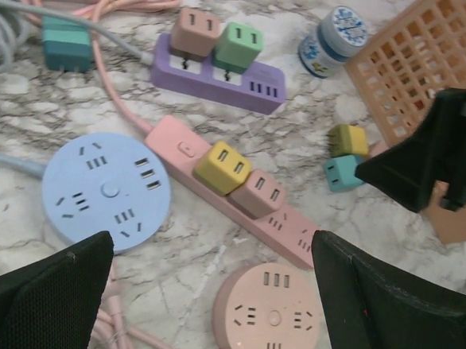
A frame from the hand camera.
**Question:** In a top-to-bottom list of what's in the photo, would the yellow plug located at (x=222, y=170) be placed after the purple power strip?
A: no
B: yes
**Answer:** B

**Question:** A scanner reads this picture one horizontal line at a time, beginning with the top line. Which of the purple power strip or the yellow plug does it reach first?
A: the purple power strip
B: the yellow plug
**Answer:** A

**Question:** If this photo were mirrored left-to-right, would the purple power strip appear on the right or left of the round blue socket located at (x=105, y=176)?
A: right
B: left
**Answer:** B

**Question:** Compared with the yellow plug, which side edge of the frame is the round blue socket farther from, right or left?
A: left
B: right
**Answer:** B

